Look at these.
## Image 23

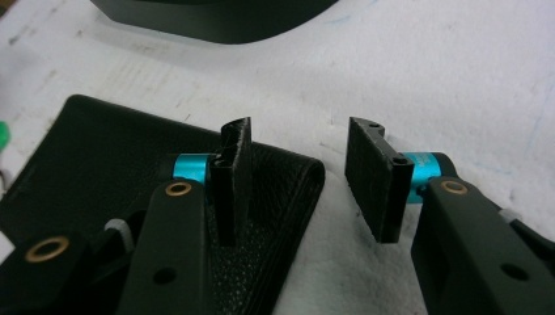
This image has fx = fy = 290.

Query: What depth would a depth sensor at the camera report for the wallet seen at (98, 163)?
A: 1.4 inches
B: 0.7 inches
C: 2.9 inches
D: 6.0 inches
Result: D
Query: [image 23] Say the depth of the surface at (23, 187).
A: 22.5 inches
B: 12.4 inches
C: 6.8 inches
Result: C
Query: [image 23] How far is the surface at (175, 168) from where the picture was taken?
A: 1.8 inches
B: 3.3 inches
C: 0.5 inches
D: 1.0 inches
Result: B
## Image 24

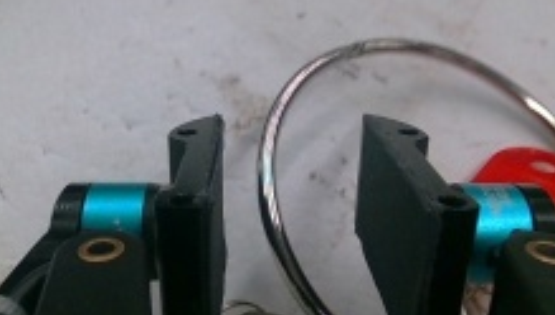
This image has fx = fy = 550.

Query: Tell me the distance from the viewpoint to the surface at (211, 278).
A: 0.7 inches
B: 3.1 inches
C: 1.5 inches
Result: B
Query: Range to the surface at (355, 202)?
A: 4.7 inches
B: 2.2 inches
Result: A
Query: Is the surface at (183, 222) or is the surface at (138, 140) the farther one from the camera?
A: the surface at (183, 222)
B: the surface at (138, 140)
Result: B
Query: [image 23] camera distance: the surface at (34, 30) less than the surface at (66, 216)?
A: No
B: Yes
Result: A
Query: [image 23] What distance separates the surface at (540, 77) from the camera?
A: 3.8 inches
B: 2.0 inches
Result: A
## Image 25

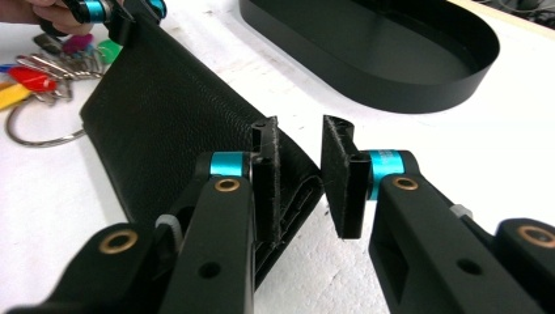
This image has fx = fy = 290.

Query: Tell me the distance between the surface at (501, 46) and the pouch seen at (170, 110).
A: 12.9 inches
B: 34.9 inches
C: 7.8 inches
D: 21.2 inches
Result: A
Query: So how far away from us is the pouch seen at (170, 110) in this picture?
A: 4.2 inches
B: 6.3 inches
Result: B
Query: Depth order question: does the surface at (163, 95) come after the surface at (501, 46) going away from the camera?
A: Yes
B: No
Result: B
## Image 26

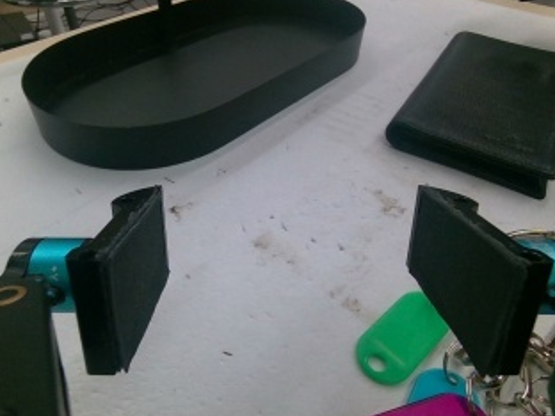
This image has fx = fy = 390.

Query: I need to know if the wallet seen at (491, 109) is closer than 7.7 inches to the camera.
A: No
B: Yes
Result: A
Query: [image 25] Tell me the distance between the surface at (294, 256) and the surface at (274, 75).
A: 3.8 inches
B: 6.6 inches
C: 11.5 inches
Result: B
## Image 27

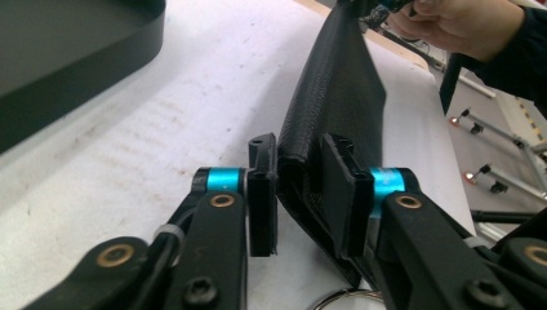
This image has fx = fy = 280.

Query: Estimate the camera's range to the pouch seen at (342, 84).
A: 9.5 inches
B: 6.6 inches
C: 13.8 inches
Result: B
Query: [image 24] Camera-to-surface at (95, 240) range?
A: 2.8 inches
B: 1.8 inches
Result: A
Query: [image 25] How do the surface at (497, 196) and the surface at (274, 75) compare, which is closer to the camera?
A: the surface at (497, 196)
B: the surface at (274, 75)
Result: A
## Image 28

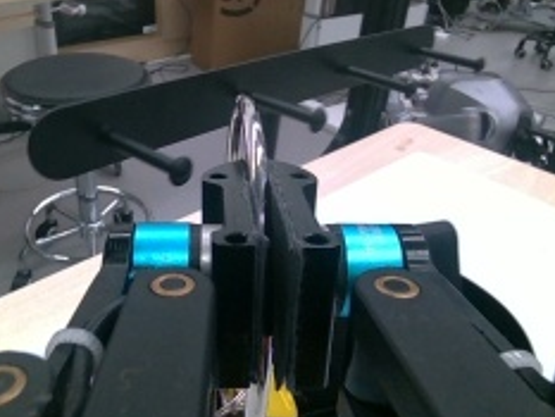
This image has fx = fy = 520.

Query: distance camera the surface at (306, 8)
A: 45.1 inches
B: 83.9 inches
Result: B
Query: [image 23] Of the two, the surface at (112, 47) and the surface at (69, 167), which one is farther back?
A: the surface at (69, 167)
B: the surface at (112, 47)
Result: B
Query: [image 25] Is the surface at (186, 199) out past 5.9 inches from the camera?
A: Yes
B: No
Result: B
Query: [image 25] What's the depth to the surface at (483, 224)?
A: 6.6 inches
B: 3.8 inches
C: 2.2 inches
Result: A
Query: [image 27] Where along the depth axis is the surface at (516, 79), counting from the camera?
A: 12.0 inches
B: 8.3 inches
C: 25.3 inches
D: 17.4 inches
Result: A
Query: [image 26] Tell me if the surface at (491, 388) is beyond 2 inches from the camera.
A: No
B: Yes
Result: B
